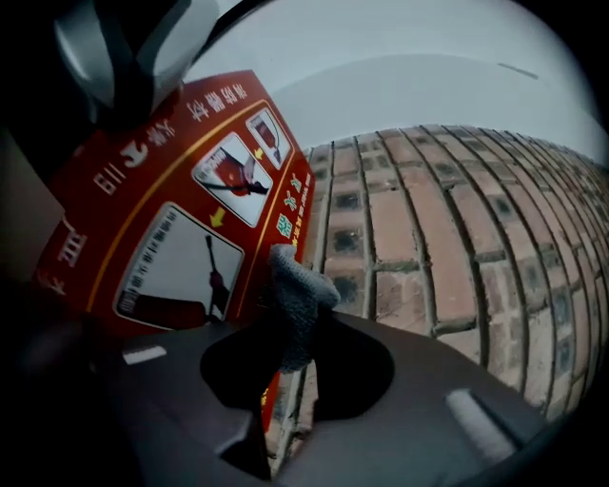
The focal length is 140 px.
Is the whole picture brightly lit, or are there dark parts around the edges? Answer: Dark around the edges
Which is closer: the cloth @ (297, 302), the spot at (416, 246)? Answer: cloth @ (297, 302)
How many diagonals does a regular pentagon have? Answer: A regular pentagon has five diagonals.
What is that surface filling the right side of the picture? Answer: It is a brick wall, or a surface patterned to look like one.
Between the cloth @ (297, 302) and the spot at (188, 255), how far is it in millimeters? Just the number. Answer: 70
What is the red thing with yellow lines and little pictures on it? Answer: It is a fire-equipment sign or panel with pictures of how to use an extinguisher.
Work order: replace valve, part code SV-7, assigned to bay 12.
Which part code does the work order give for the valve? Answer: The part code for the valve is SV-7.
